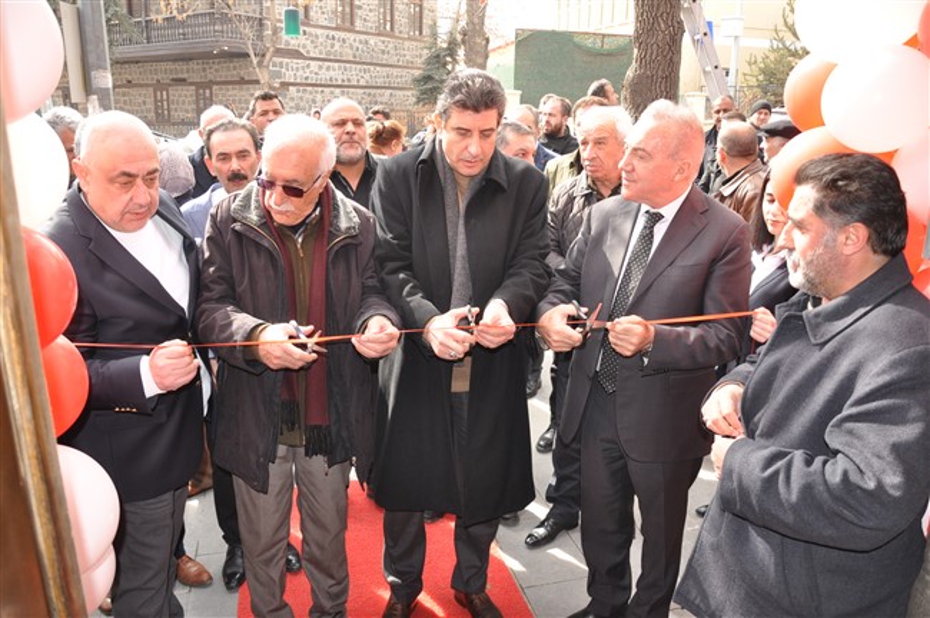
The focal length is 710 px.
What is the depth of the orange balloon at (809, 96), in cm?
276.8
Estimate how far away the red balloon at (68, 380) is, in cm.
203.7
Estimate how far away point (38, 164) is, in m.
2.05
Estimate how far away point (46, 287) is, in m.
1.88
